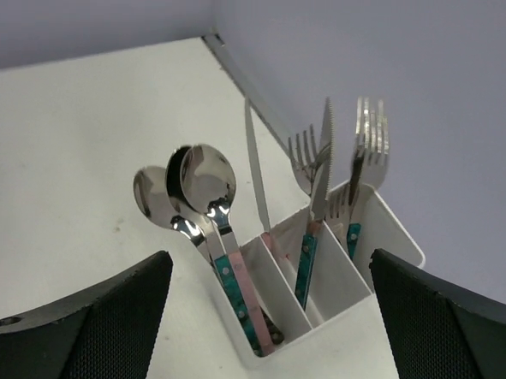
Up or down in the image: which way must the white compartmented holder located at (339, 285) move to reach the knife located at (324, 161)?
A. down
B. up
B
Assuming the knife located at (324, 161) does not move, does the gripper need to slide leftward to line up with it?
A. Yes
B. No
B
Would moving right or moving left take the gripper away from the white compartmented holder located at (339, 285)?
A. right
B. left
B
